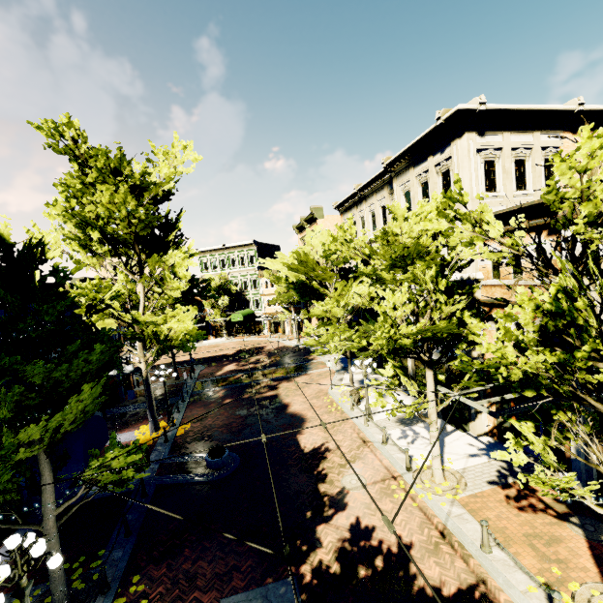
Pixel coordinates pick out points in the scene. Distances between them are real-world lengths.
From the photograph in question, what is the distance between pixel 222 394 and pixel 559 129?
82.8 ft

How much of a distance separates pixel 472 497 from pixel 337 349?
31.6 ft

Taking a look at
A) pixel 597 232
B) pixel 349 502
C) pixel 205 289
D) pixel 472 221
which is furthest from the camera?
pixel 205 289

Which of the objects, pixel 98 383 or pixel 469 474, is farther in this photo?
pixel 469 474

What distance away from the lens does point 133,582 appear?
29.6 feet

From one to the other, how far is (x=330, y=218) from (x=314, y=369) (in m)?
16.1

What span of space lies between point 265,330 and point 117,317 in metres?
31.8

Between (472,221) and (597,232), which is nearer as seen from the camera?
(597,232)

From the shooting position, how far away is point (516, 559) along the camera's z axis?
8.29 meters

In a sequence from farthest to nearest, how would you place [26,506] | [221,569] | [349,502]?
[26,506], [349,502], [221,569]

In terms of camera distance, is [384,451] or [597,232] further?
[384,451]

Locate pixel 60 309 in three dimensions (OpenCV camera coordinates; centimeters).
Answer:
(-604, 20, 774)

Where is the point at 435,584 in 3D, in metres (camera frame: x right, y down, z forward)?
(3.46, 7.35, 8.04)

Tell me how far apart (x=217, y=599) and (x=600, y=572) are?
9843 mm

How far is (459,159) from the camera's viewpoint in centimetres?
1323

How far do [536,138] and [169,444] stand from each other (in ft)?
76.0

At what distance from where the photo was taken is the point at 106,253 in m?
15.8

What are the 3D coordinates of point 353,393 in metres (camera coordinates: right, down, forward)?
(3.13, 5.55, 18.63)

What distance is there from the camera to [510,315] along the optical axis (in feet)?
21.3

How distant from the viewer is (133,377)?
2721 cm

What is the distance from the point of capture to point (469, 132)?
512 inches

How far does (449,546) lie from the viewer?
9.06 metres

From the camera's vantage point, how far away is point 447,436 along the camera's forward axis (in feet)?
47.7
